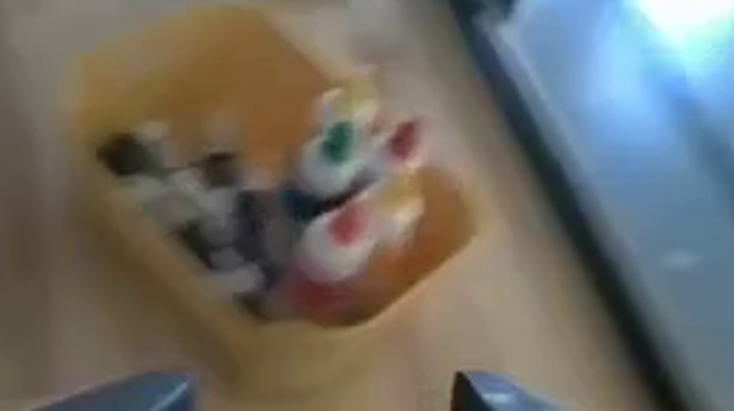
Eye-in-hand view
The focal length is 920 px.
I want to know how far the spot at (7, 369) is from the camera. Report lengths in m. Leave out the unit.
0.413
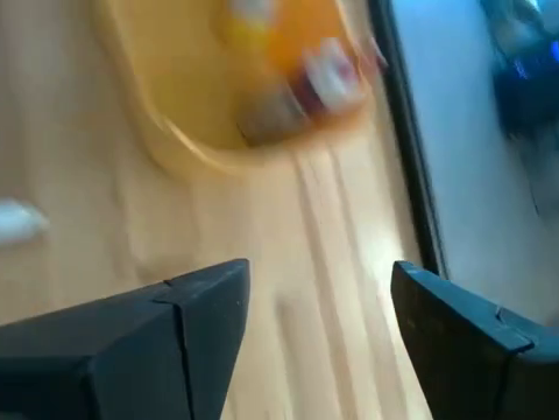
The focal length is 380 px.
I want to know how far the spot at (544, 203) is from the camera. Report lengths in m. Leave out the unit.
2.539
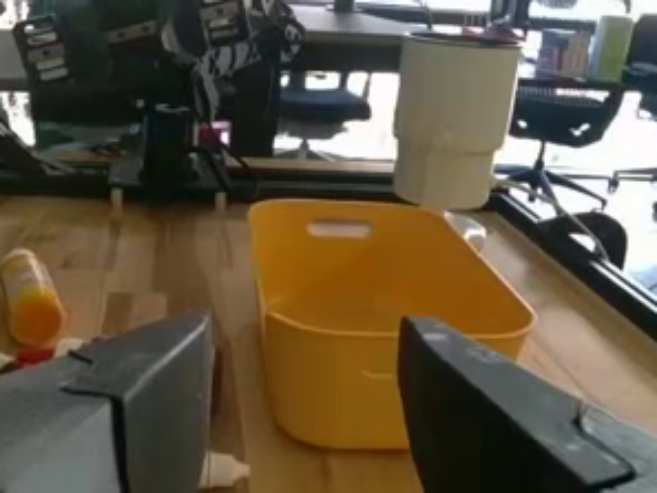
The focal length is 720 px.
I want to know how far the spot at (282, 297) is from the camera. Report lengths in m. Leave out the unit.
0.538
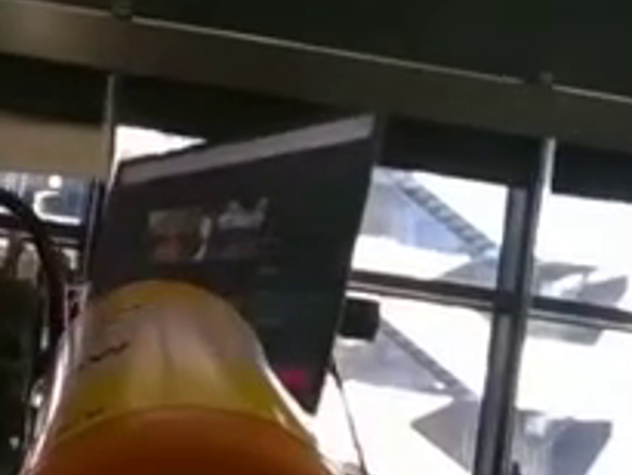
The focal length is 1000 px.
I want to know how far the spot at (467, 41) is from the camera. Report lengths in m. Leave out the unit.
3.660
